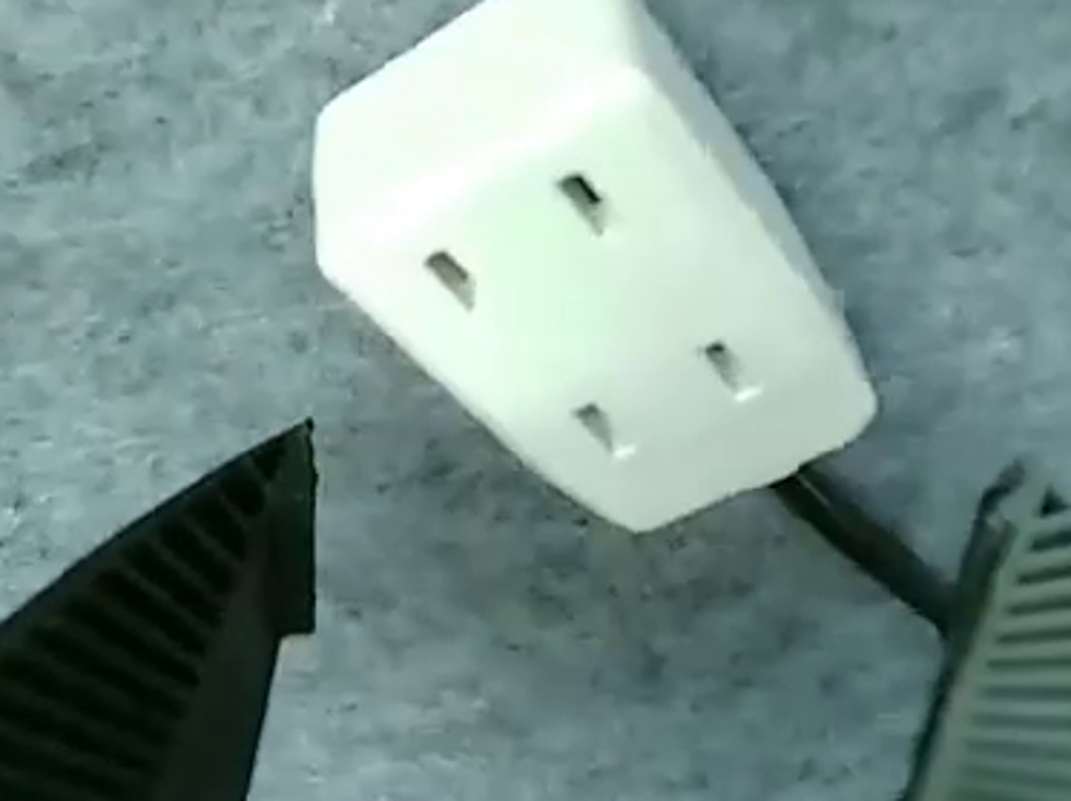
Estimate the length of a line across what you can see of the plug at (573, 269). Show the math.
Physical size ~ 4.9 cm
Edge pixels: (424, 42), (723, 498)
Apparent size = sqrt((723 - 424)**2 + (498 - 42)**2) = 545 px
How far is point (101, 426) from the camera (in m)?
0.138
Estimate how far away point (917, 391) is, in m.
0.134
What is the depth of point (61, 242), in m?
0.120
